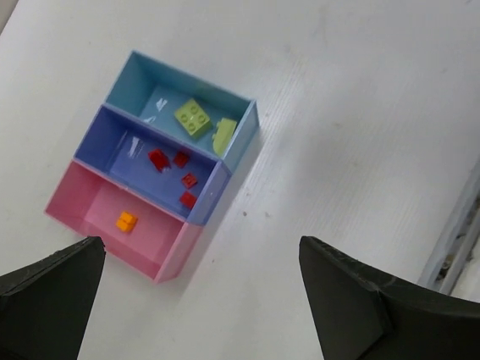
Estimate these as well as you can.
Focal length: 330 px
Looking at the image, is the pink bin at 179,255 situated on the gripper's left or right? left
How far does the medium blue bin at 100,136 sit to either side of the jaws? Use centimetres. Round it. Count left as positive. 13
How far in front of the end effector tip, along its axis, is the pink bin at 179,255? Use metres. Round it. 0.12
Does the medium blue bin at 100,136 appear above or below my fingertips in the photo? above
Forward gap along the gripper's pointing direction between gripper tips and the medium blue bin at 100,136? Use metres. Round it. 0.25
